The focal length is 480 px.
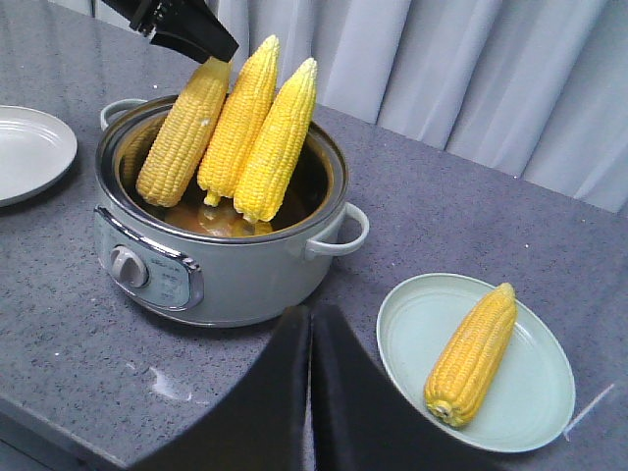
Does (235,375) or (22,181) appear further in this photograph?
(22,181)

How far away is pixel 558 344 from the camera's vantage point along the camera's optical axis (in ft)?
1.65

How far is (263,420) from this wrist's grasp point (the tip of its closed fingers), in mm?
51

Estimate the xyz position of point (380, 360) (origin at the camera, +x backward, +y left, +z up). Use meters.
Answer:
(-0.485, -0.068, -0.140)

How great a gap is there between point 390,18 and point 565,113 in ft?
0.96

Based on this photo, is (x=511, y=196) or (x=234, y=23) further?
(x=234, y=23)

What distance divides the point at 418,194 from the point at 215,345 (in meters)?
0.38

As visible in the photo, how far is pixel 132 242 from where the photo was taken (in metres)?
0.40

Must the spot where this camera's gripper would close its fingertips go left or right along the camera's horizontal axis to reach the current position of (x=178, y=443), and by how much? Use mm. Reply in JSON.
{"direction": "left", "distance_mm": 17}

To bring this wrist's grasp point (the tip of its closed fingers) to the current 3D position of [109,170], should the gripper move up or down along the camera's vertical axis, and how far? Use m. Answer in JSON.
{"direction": "up", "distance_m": 0.075}

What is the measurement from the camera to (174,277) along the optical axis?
0.40 meters

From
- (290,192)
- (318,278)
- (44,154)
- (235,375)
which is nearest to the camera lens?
(235,375)

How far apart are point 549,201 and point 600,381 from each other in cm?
31.8

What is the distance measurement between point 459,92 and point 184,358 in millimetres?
556

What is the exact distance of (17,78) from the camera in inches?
29.44

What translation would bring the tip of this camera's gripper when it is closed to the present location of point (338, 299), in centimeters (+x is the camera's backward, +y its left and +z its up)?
(-41.5, -2.8, -5.7)

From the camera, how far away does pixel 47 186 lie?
55.5cm

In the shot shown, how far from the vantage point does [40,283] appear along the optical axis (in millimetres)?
485

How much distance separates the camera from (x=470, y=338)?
462 millimetres

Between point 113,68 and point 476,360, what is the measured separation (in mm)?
725

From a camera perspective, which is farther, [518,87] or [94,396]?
[518,87]

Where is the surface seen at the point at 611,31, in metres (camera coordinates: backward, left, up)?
(-0.626, -0.385, 0.244)

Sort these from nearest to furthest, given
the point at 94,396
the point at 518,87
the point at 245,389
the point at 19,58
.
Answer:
the point at 245,389 → the point at 94,396 → the point at 518,87 → the point at 19,58

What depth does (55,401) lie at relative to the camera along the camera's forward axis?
40.4 centimetres

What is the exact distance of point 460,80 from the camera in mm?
734

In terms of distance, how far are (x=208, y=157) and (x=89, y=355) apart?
0.22m

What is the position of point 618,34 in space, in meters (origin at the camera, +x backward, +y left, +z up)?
(-0.625, -0.393, 0.240)
